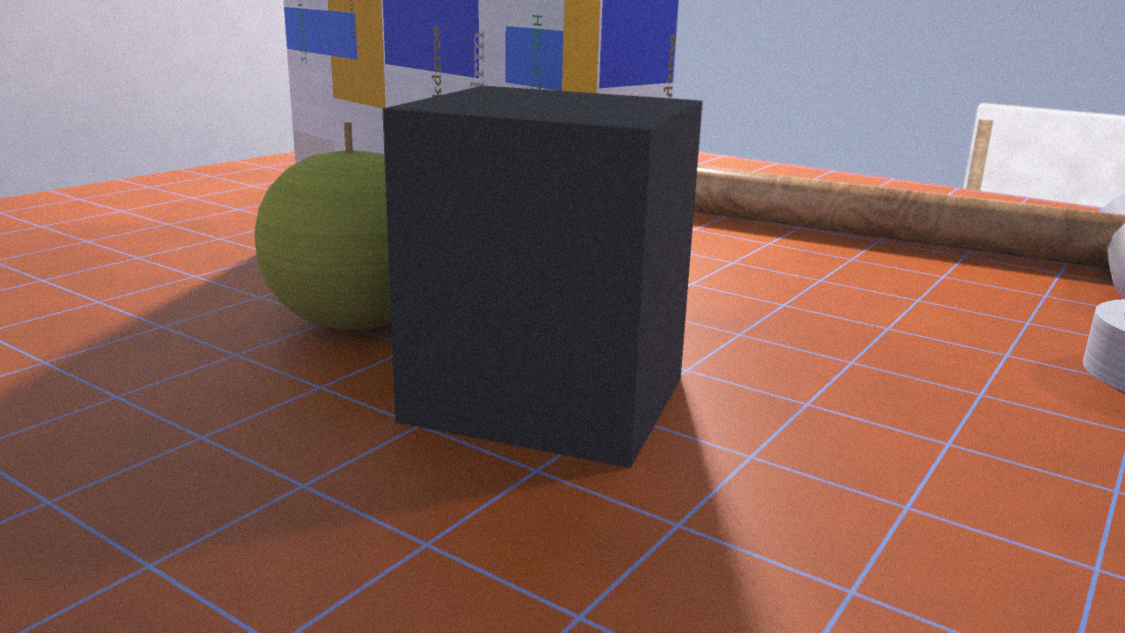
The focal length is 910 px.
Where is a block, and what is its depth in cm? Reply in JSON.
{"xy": [540, 264], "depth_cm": 22.7}
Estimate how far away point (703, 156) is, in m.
0.67
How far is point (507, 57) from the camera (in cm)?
30.3
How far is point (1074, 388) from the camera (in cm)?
29.3
